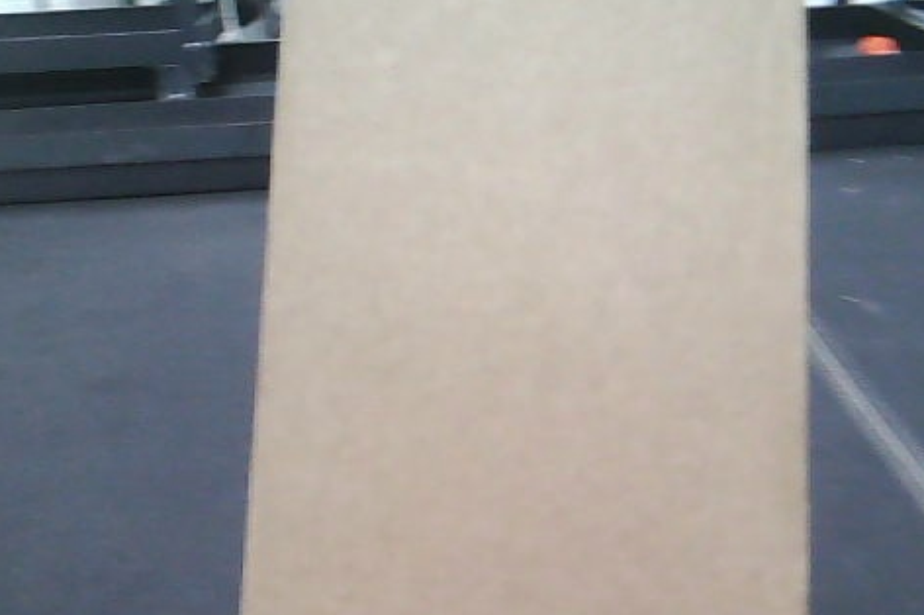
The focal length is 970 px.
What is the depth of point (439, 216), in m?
0.09
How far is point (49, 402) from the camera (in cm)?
77.2
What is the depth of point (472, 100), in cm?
8.6
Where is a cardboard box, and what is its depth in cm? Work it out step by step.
Pixel: (533, 461)
Edge pixels: (253, 458), (807, 458)
Size in the image = 807 − 253 = 554 px
Physical size ≈ 5.0 cm
Depth = focal length × physical size / size in the image = 970 × 5.0 / 554 = 8.8 cm
